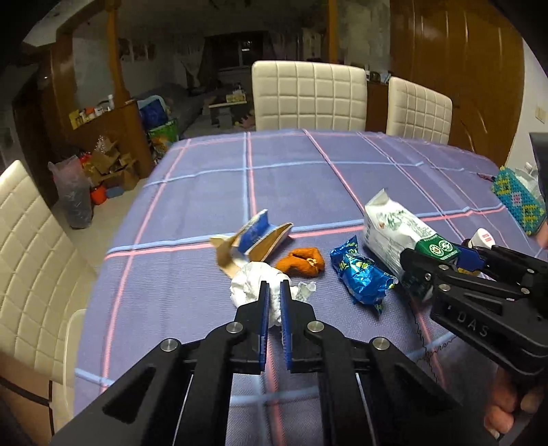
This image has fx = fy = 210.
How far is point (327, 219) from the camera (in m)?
0.26
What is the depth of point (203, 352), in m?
0.06
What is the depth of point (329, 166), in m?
0.36
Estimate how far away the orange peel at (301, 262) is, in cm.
20.6
